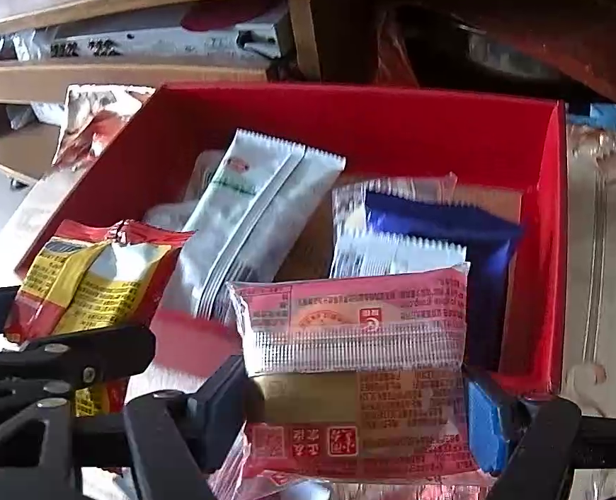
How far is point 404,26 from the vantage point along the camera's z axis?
41.8 centimetres

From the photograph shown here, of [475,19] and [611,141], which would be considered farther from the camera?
[475,19]

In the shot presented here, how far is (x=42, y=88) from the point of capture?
538mm

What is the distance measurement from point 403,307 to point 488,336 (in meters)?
0.123

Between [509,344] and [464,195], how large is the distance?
0.379 feet

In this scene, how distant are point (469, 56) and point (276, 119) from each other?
21.0cm

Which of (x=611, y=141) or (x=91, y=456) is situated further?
(x=611, y=141)

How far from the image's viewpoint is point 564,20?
37.6 cm

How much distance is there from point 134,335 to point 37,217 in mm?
299

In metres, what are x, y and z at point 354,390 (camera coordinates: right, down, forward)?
(0.011, 0.034, 0.123)

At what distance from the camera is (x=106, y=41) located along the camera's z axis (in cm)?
50.3

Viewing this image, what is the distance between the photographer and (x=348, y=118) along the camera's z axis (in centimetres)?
33.5

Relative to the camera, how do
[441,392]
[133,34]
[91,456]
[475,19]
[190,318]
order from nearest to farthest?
[91,456], [441,392], [190,318], [475,19], [133,34]

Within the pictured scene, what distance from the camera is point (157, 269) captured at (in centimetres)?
18.5

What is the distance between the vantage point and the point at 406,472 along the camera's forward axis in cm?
11.9

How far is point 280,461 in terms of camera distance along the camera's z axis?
124 mm

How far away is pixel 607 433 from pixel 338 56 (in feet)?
1.339

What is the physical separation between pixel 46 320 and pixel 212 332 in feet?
0.235

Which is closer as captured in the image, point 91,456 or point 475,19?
point 91,456

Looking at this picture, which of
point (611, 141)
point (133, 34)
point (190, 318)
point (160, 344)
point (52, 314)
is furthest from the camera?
point (133, 34)

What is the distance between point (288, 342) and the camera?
12.9 cm

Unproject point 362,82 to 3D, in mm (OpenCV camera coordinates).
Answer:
(48, -151, 456)

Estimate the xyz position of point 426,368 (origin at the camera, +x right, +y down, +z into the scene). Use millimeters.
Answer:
(28, 28, 121)
